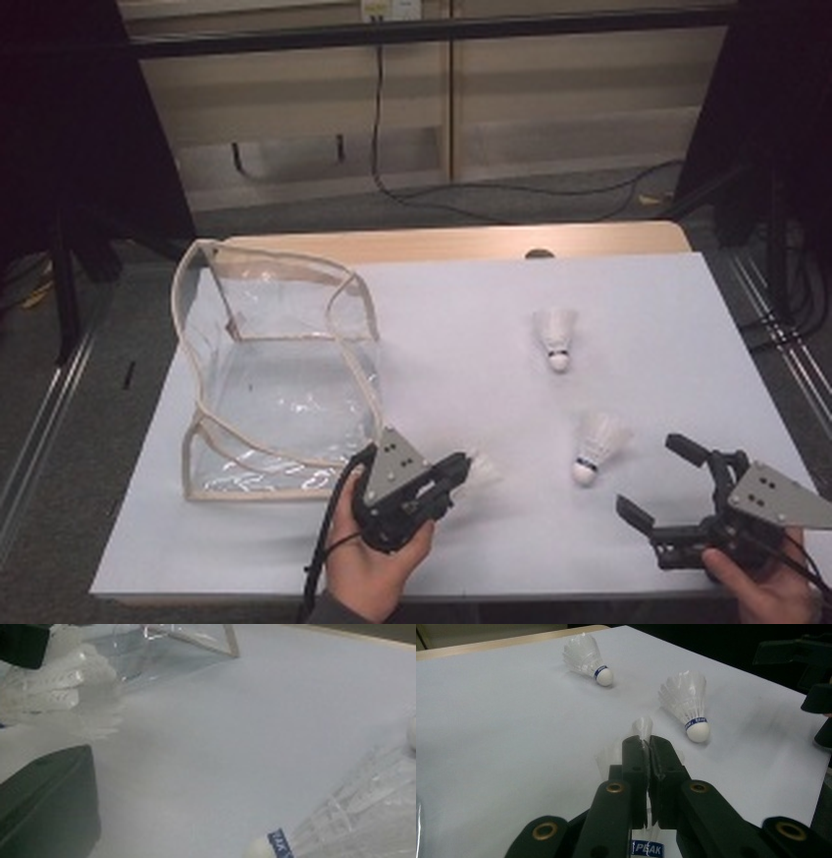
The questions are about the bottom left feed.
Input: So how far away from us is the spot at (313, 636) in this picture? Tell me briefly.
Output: From the lens, the spot at (313, 636) is about 52.7 cm away.
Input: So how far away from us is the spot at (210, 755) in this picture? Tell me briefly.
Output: From the lens, the spot at (210, 755) is about 28.3 cm away.
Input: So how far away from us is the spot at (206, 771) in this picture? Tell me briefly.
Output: From the lens, the spot at (206, 771) is about 26.6 cm away.
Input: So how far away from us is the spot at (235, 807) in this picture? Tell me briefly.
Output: From the lens, the spot at (235, 807) is about 23.1 cm away.
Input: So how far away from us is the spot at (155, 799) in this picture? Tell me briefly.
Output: From the lens, the spot at (155, 799) is about 24.4 cm away.
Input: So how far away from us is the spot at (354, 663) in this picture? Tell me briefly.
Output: From the lens, the spot at (354, 663) is about 43.0 cm away.
